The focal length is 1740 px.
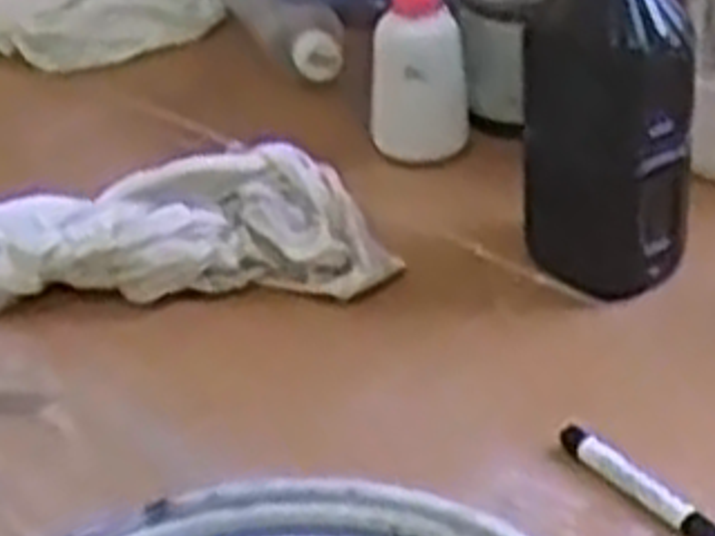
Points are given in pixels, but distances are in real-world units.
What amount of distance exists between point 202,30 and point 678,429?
1.796ft

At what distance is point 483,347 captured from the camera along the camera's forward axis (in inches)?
39.40

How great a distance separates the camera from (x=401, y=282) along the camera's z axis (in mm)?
1042

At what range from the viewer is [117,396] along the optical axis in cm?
99.3

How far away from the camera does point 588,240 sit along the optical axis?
100.4cm

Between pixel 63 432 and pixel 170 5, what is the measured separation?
445 millimetres

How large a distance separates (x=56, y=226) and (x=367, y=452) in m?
0.23

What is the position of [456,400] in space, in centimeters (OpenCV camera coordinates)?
(5.7, 7.6, 99.1)

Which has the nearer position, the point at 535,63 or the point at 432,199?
the point at 535,63

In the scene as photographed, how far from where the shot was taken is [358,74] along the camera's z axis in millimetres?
1238

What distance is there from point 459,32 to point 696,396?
32.2 centimetres

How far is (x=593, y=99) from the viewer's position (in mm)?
952

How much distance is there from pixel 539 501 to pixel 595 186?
19.3 cm

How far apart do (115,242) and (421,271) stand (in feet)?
0.59

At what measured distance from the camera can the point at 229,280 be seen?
40.51 inches

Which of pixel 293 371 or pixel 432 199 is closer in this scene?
pixel 293 371

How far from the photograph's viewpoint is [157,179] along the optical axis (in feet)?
3.50

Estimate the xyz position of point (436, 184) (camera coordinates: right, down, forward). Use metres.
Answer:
(0.052, -0.055, 1.151)

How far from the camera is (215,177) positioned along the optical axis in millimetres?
1052

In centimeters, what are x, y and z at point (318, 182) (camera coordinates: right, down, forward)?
(-2.3, -5.2, 106.3)
